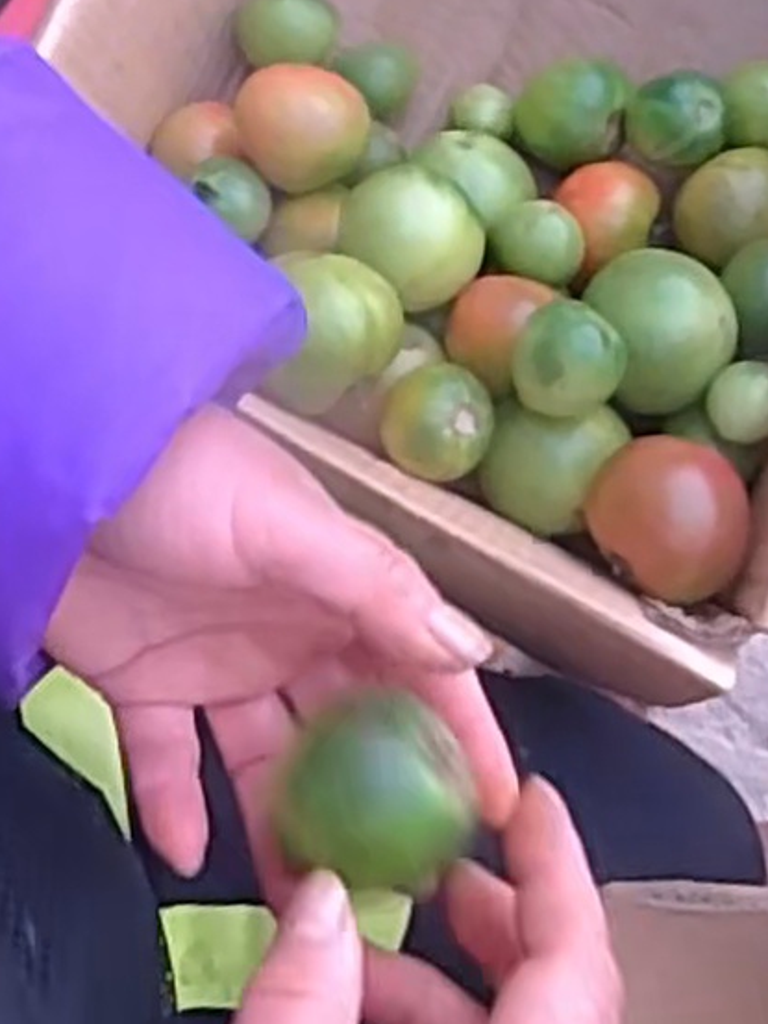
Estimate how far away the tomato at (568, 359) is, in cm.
47.8
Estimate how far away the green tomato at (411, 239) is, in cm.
51.9
